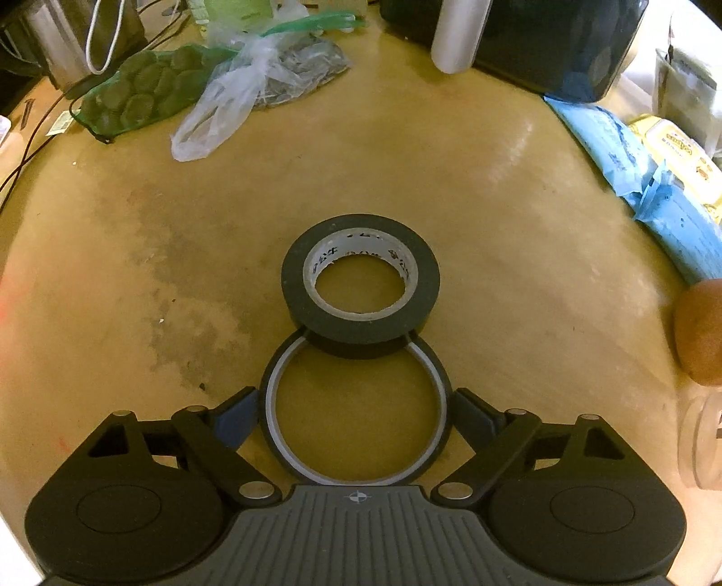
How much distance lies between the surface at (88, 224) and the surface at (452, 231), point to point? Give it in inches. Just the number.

10.4

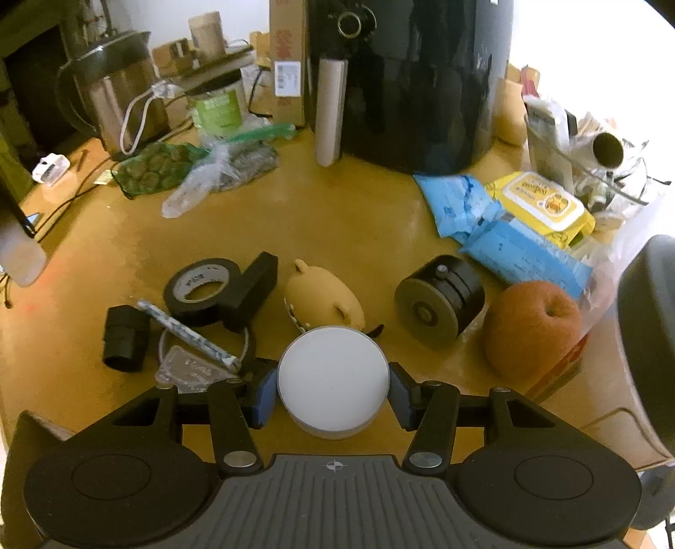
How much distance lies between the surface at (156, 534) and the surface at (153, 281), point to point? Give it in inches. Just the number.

12.2

